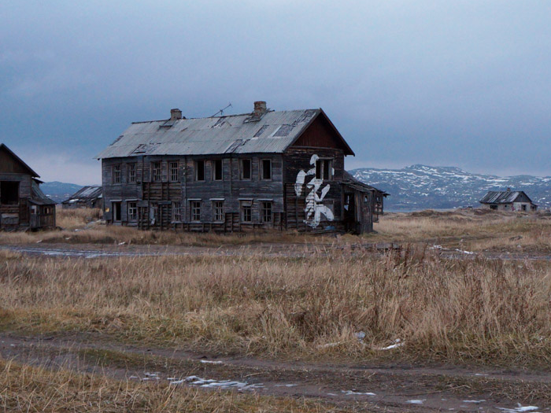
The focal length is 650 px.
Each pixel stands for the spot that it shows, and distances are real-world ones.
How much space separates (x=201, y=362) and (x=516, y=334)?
4.05 metres

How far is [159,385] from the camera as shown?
6.17 metres

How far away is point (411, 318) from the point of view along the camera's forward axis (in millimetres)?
8980

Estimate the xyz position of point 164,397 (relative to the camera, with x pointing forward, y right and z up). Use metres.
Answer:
(5.58, -0.93, -1.61)

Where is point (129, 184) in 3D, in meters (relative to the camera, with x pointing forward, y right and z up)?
(40.78, -8.88, 1.34)

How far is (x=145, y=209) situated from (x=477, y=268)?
102ft

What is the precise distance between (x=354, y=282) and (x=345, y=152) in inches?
1120

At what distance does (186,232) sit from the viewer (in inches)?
1449

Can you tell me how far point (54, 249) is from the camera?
29364 mm

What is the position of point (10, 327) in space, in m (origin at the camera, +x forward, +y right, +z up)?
(11.08, -4.32, -1.99)

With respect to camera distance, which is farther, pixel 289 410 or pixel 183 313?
pixel 183 313

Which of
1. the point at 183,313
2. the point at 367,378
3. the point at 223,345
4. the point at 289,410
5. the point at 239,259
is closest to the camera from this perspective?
the point at 289,410

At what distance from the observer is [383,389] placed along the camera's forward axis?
664 cm

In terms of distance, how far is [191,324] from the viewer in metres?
10.1

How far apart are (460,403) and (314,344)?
118 inches

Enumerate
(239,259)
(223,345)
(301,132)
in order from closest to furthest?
(223,345) → (239,259) → (301,132)

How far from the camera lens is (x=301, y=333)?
928 centimetres

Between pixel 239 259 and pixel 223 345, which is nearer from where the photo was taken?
pixel 223 345

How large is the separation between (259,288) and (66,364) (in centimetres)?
501

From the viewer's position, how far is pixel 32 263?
792 inches

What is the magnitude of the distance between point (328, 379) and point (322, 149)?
99.0 feet

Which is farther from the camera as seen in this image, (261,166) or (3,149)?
(3,149)

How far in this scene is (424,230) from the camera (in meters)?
42.1
